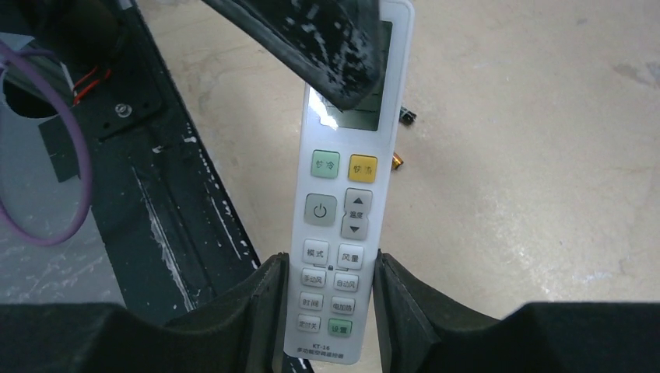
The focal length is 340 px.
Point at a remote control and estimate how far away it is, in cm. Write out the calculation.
Position in the image: (342, 194)
Endpoints: (297, 170), (387, 184)
Apparent size = √((387 − 297)² + (184 − 170)²) = 91 px
Actual size ≈ 3.4 cm
Depth = focal length × actual size / apparent size = 340 × 3.4 / 91 = 12.7 cm
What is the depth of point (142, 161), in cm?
30.7
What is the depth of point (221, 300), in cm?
7.9
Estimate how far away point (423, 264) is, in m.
0.28
